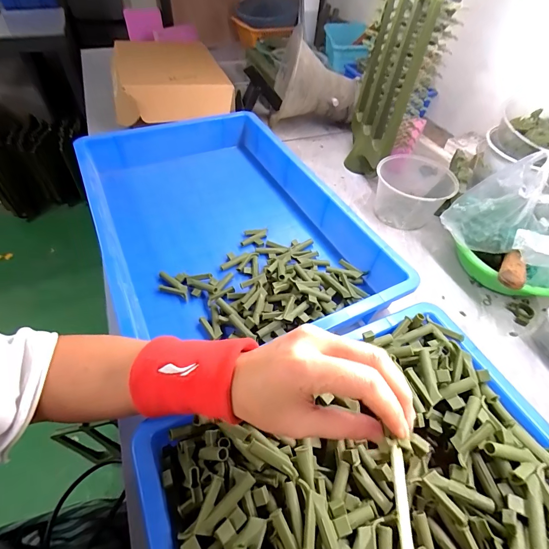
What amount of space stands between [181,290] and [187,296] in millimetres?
13

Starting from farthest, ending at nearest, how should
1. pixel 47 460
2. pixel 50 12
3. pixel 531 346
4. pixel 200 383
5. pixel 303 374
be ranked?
pixel 50 12 → pixel 47 460 → pixel 531 346 → pixel 200 383 → pixel 303 374

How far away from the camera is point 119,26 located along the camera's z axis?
5.871ft

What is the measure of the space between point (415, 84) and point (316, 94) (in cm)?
29.4

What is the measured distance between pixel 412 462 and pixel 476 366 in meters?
0.122

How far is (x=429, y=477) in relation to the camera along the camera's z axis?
0.267 meters

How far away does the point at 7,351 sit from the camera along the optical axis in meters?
0.276

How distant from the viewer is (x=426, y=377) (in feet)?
1.052

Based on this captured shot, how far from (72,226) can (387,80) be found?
1.615 meters

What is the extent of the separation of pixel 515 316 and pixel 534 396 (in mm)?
125

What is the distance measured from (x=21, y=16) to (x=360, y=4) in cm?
152.4

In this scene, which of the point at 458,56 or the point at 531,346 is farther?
the point at 458,56

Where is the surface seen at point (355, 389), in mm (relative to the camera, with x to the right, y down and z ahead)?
(49, 69, 190)

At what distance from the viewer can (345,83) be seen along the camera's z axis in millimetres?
763

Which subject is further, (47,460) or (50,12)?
(50,12)

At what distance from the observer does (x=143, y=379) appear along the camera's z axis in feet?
0.837

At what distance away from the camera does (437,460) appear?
0.975 ft

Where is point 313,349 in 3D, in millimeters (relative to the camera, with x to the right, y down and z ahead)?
(26, 49, 208)

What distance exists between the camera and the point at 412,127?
58.4 centimetres

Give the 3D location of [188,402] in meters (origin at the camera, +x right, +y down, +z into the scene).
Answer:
(-0.066, 0.098, 0.244)

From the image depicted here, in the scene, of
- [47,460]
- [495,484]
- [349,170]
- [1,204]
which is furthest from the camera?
[1,204]

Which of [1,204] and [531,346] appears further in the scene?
[1,204]

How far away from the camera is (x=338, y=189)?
0.685 m
